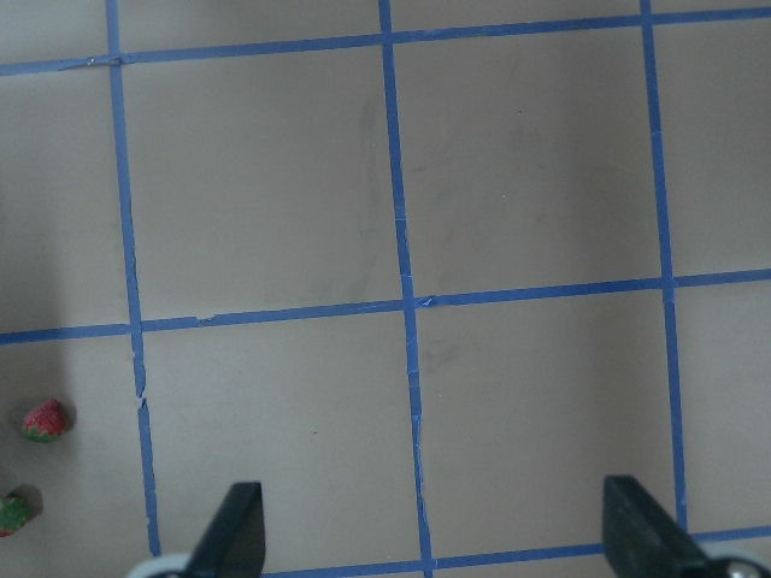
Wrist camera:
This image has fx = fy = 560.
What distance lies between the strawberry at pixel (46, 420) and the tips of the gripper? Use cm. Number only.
43.6
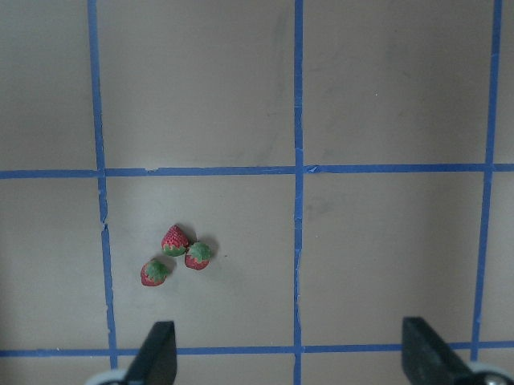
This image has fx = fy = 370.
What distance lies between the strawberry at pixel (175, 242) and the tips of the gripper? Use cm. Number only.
30.5
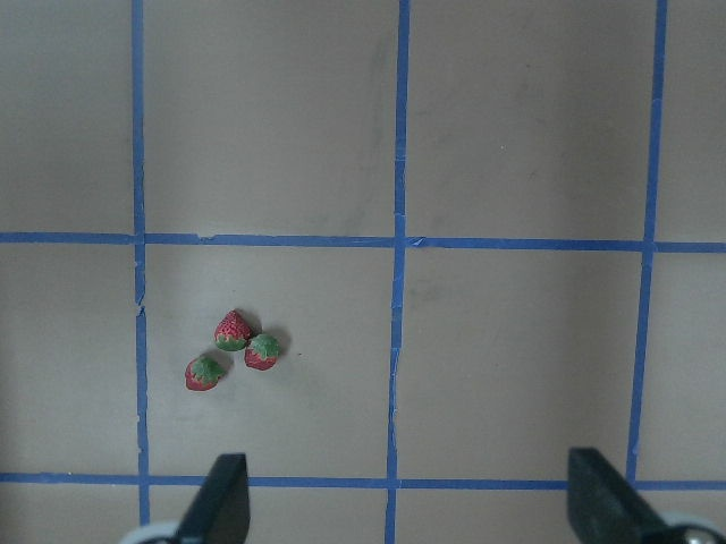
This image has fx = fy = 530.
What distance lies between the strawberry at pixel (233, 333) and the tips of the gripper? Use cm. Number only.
34.0
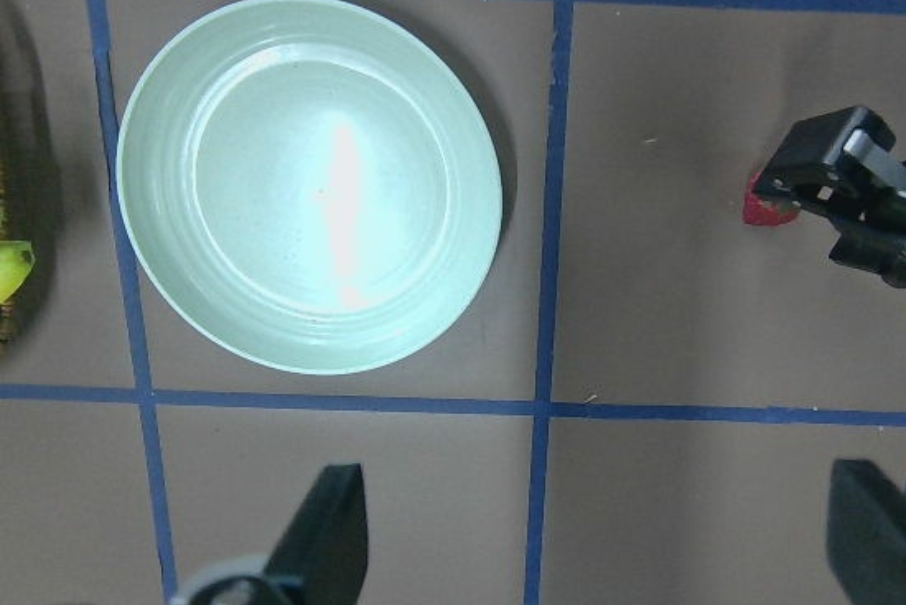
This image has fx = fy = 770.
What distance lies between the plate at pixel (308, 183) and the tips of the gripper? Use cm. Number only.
30.9
